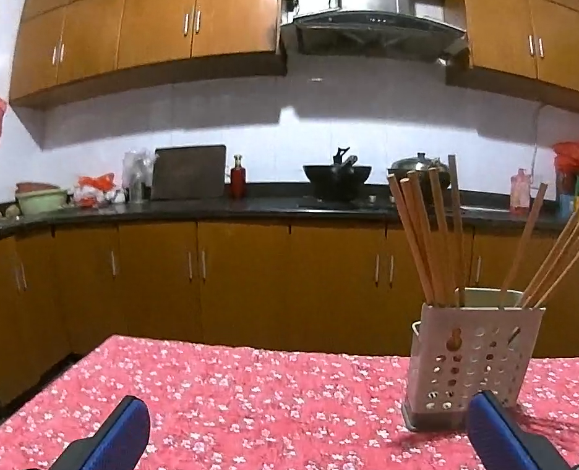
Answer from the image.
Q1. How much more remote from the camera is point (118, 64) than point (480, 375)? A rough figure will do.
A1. 133 centimetres

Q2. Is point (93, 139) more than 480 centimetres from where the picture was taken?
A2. no

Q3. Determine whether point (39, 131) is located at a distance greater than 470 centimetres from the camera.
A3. no

